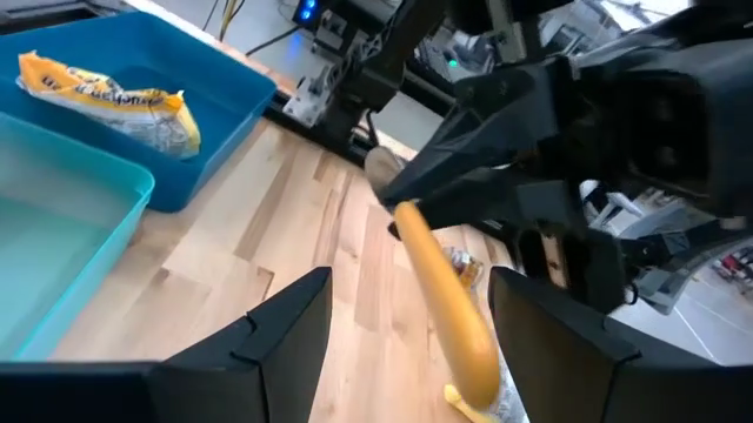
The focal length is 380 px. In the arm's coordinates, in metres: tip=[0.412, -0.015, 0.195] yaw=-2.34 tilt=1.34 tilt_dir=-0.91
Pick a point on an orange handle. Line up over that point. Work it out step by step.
Orange handle: at (464, 334)
Going straight down, the gripper lands at: (415, 281)
Error right in the image ≈ -0.005 m (measured in the arm's xy plane; from this camera angle, the point appears right of the landing spot)
Error up in the image ≈ -0.034 m
Image right, in the arm's axes = (cos(yaw), sin(yaw)) = (cos(-2.34), sin(-2.34)) = (-0.696, -0.718)
Image up, in the arm's axes = (-sin(yaw), cos(yaw)) = (0.718, -0.696)
Move = error right * image right + error up * image up = -0.005 * (-0.696, -0.718) + (-0.034) * (0.718, -0.696) = (-0.021, 0.027) m
Target = tip + move = (0.412, -0.015) + (-0.021, 0.027) = (0.391, 0.012) m
Length of the move = sqrt((-0.021)^2 + 0.027^2) = 0.034 m
Already lined up (within 0.02 m)? 0.034 >= 0.02, so no
